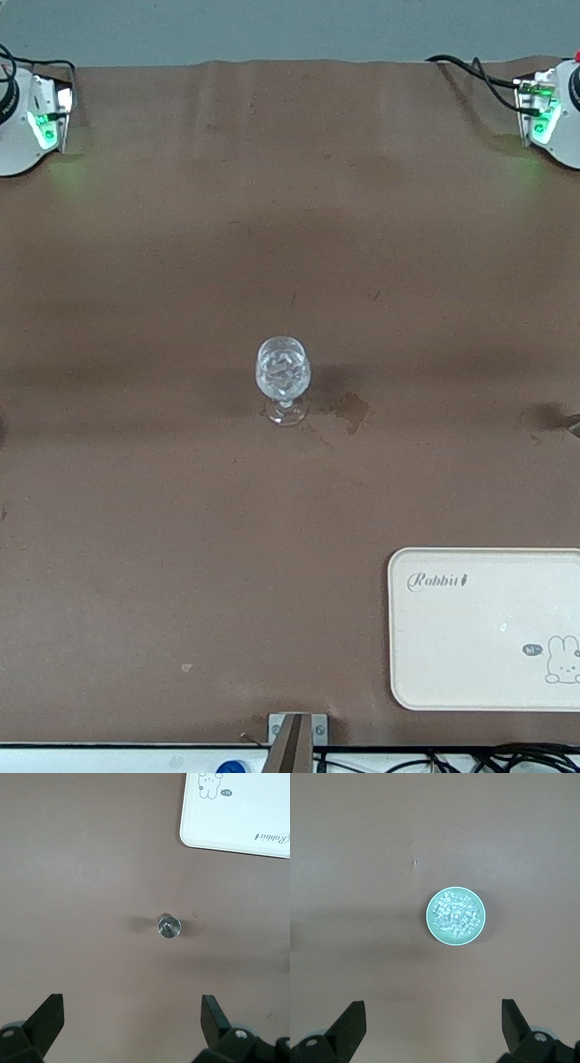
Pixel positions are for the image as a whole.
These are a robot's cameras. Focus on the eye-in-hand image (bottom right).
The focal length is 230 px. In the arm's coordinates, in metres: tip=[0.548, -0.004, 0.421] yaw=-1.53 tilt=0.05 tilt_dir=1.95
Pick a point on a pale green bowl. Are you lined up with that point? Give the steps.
Pale green bowl: pixel (430, 919)
Where the gripper would land: (450, 922)
Offset right in the image: about -0.044 m
Offset up in the image: about 0.010 m
Image right, in the arm's axes = (cos(yaw), sin(yaw)) = (cos(-1.53), sin(-1.53)) = (0.041, -0.999)
Image up, in the arm's axes = (-sin(yaw), cos(yaw)) = (0.999, 0.041)
Move = offset right * image right + offset up * image up = -0.044 * (0.041, -0.999) + 0.010 * (0.999, 0.041) = (0.008, 0.044) m
Target = tip + move = (0.548, -0.004) + (0.008, 0.044) = (0.556, 0.040) m
Length of the move = sqrt(0.008^2 + 0.044^2) = 0.045 m
Lined up (within 0.02 m)? 0.045 >= 0.02, so no
